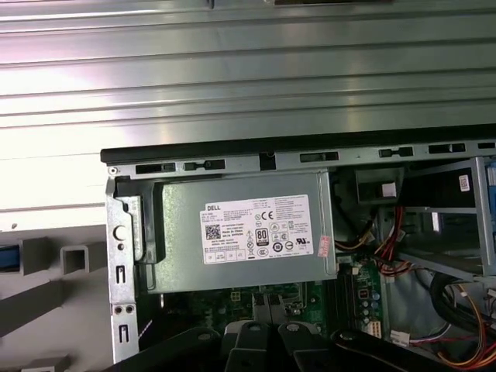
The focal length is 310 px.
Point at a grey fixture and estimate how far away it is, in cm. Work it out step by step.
Location: (34, 256)
Endpoints: (36, 238), (40, 270)
Size in the image = sqrt((40 - 36)**2 + (270 - 238)**2) = 32 px
Physical size ~ 3.7 cm
Distance from the camera = focal length * physical size / size in the image = 310 * 3.7 / 32 = 35.8 cm
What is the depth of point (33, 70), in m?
0.38
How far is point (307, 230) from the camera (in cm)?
21.7
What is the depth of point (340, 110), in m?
0.38
